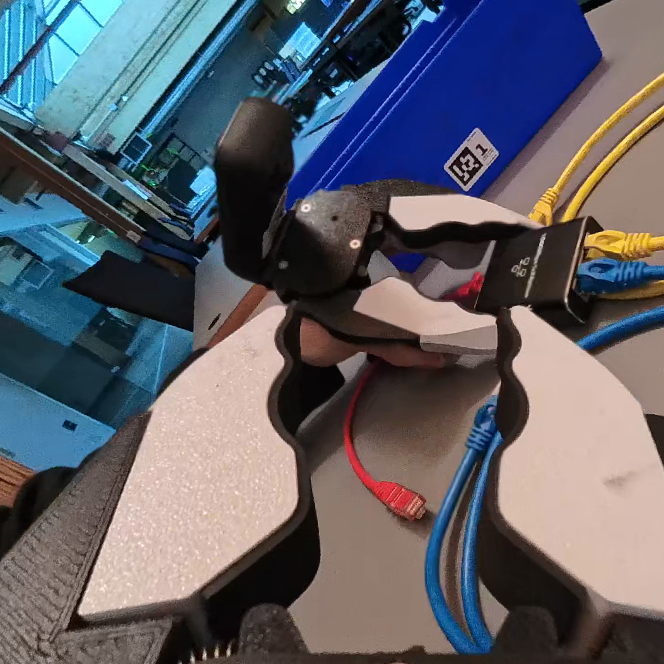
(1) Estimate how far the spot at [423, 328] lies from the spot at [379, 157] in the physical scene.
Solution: Somewhere around 17.5 centimeters.
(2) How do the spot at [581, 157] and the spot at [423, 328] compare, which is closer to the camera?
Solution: The spot at [423, 328], by the look of it.
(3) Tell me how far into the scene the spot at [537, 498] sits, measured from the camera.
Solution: I'd say 7.1 centimeters.
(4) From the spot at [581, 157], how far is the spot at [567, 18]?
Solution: Close to 14.2 centimeters.
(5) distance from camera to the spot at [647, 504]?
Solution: Its depth is about 6.8 centimeters.
